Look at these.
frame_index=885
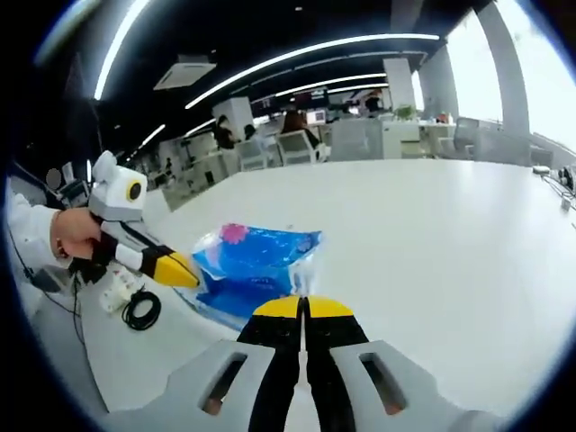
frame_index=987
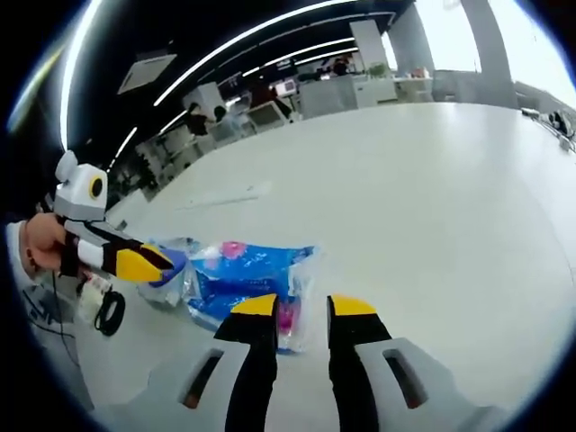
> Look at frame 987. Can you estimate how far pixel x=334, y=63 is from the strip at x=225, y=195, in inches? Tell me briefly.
229.5 inches
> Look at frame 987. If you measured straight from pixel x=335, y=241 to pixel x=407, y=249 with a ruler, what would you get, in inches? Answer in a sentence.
My estimate is 2.9 inches.
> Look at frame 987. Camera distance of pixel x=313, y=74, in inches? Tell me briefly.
Depth: 177.4 inches.
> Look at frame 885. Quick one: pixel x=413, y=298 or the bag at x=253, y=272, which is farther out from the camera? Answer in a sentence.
Pixel x=413, y=298 is deeper.
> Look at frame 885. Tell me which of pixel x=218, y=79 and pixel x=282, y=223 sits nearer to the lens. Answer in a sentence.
That would be pixel x=282, y=223.
